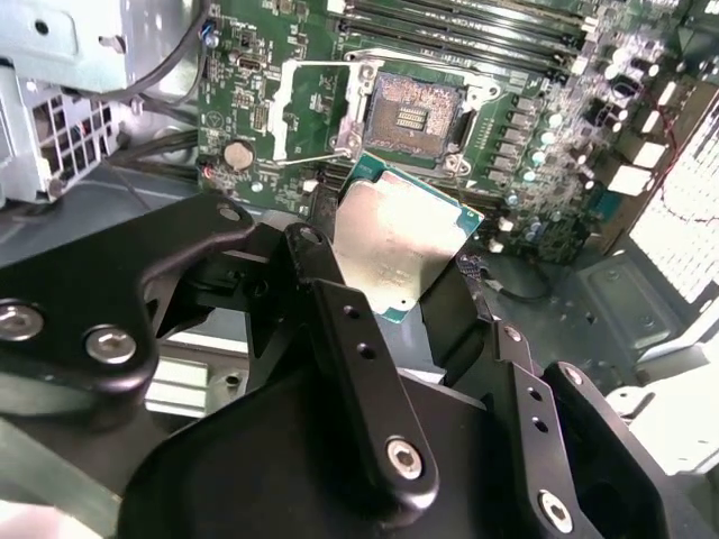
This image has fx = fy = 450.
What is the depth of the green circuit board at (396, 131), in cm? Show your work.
Physical size ~ 28.5 cm
Opposite edges: (200, 131), (613, 131)
Size in pixels = 613 - 200 = 413 px
Depth = focal length * physical size / size in pixels = 450 * 28.5 / 413 = 31.1 cm
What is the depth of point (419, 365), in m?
0.25
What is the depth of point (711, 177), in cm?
24.9
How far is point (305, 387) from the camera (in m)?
0.08
